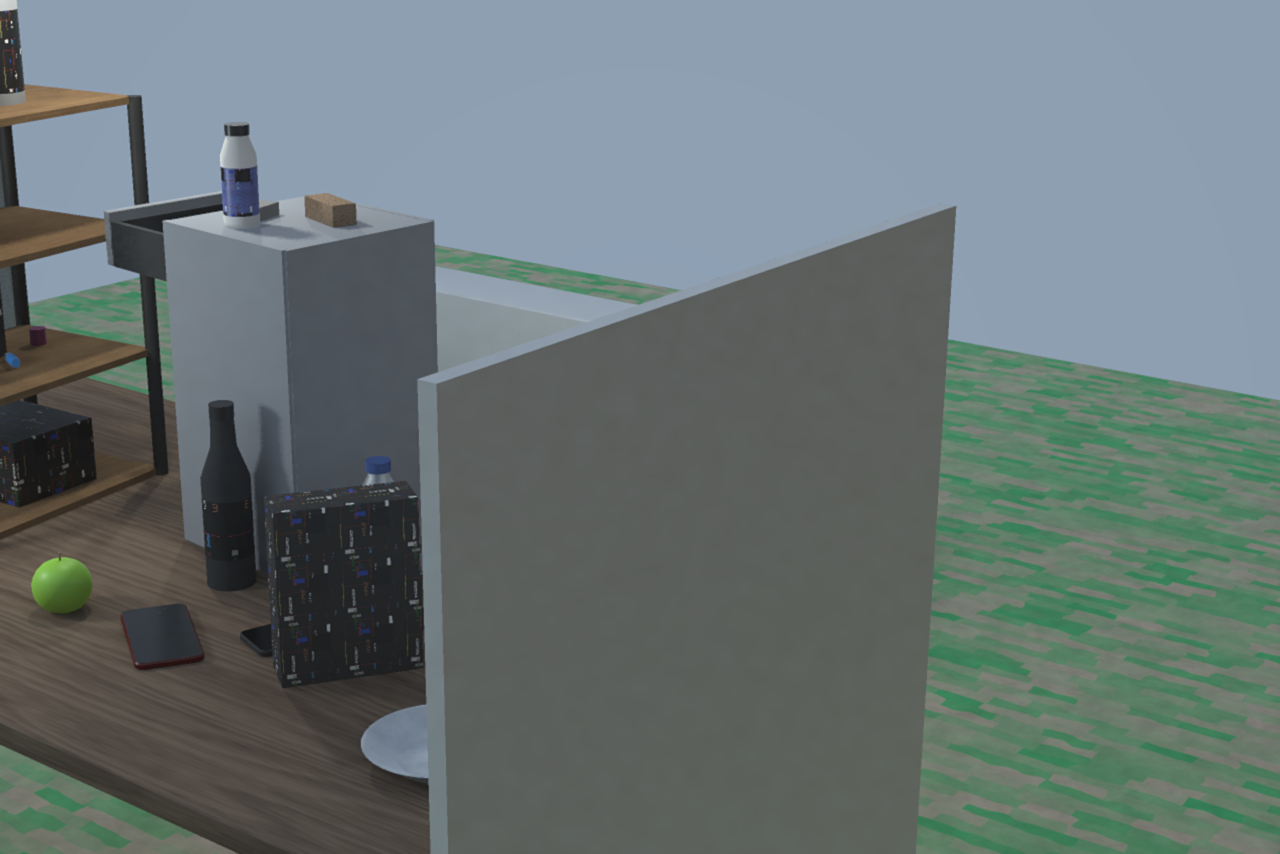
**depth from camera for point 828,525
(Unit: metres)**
Looks like 2.05 metres.

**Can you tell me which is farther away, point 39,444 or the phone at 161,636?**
point 39,444

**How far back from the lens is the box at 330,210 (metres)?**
About 2.32 metres.

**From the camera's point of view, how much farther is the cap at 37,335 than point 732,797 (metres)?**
That's about 0.67 metres.

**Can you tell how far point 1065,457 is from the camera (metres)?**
The camera is 5.67 metres from point 1065,457.

